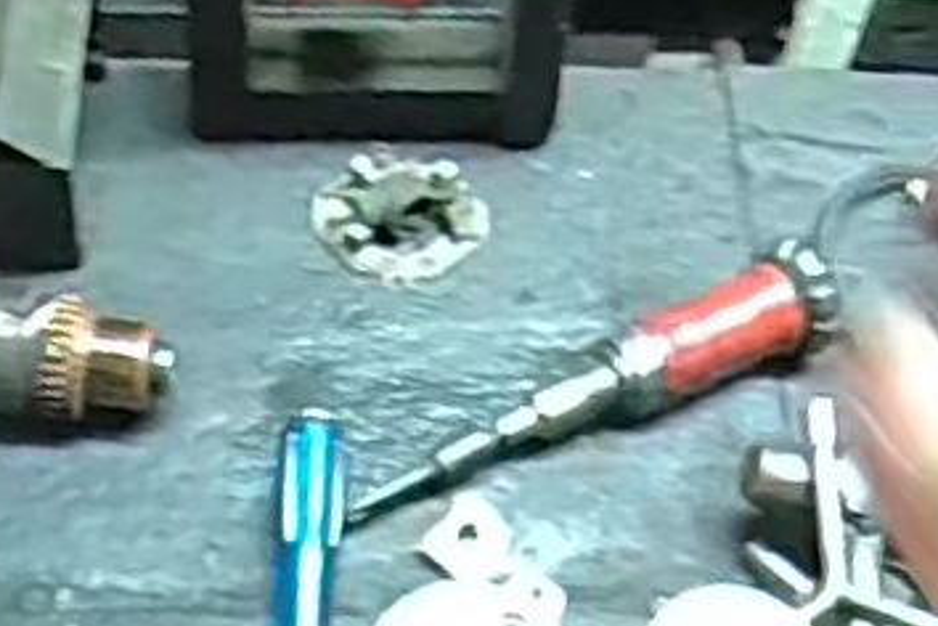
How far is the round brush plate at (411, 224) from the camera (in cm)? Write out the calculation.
Edges: (308, 216), (491, 216)
True span ~ 8.1 cm
Span in the image = 491 - 308 = 183 px
Focal length ~ 1620 px
Depth = focal length * true span / span in the image = 1620 * 8.1 / 183 = 71.7 cm
